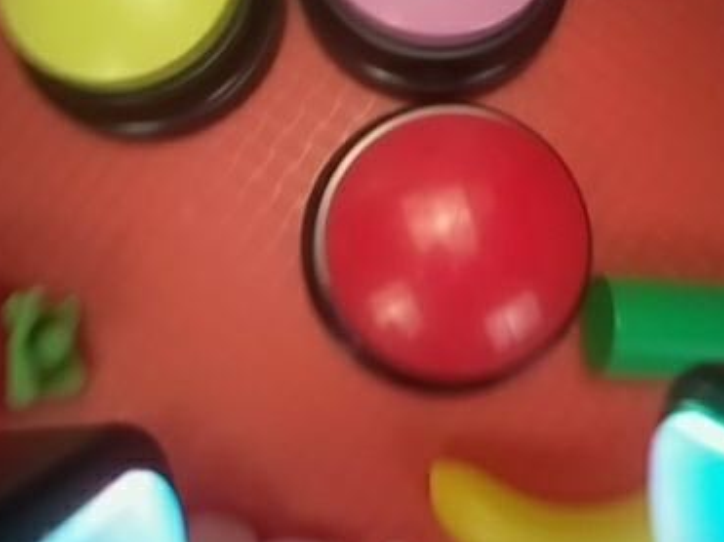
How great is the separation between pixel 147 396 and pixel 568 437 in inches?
4.99

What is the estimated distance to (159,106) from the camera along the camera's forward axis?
0.603 feet

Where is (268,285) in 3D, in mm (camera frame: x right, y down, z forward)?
(-28, 4, 197)

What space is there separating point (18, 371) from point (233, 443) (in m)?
0.062

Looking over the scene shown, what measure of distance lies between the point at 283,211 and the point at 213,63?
4.7 centimetres

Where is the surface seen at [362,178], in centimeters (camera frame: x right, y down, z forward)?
(0.0, -2.4, 16.6)

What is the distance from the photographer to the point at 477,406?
0.194 m

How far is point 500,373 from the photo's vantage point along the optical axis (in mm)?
165

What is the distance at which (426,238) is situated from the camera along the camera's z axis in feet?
0.523

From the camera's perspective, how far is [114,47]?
172 mm

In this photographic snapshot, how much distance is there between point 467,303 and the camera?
0.159 metres

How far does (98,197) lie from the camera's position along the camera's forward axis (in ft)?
0.655

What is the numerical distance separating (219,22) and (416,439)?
0.433 ft

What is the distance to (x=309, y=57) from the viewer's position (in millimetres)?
198

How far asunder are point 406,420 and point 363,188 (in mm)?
73

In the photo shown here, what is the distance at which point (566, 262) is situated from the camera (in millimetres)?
161

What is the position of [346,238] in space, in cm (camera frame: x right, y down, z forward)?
(-0.4, -0.8, 16.5)

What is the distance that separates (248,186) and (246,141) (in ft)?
0.045
